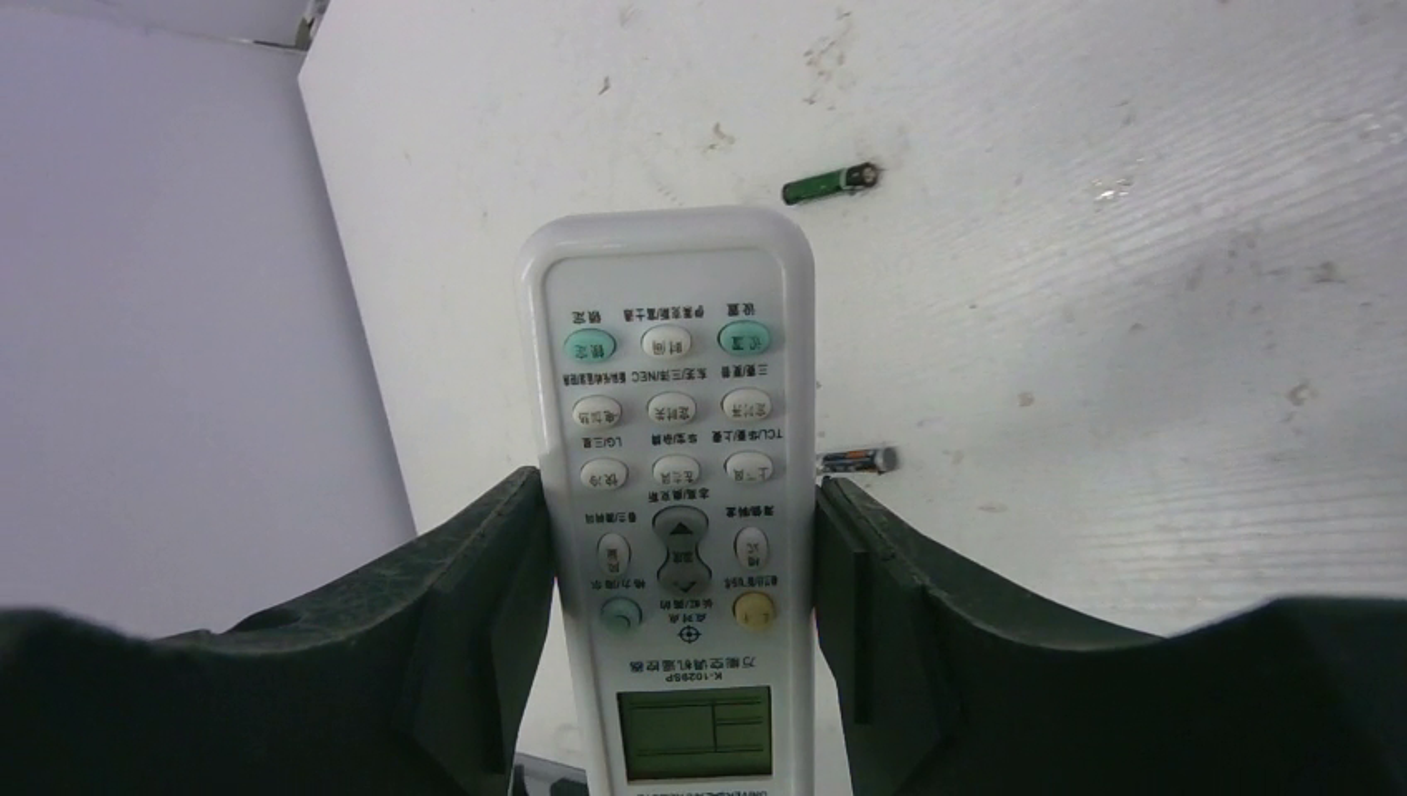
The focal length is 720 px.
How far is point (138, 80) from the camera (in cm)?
67.3
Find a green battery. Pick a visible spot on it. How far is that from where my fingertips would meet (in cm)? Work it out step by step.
Where the fingertips would meet: at (683, 485), depth ≈ 14.9 cm
Green battery: at (856, 178), depth ≈ 28.7 cm
Forward = object depth − fingertip depth = 28.7 − 14.9 = 13.8 cm
Right of the fingertips ≈ 6.6 cm
Down from the fingertips ≈ -10.5 cm
Distance = √(forward² + right² + down²) = √(13.8² + 6.6² + (-10.5)²) = 18.6 cm
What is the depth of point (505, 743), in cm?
10.7
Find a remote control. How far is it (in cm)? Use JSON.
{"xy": [666, 294], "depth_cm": 11.4}
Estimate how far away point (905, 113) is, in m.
0.276
